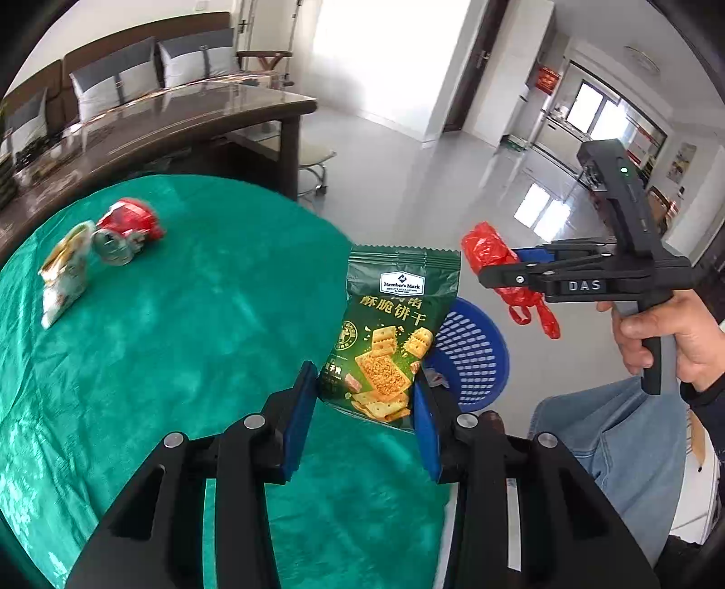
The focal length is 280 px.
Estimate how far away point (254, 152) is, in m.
0.74
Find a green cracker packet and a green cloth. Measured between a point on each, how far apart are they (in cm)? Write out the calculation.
Green cracker packet: pixel (401, 291), depth ~ 10.8 cm
Green cloth: pixel (182, 338), depth ~ 18.3 cm
Gap in the image plane ~ 15.8 cm
Depth gap = 18.3 - 10.8 = 7.5 cm
Straight-line distance = sqrt(gap in the image plane**2 + depth gap**2) = sqrt(15.8**2 + 7.5**2) = 17.5 cm
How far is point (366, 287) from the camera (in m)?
0.11
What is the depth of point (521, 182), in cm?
209.5
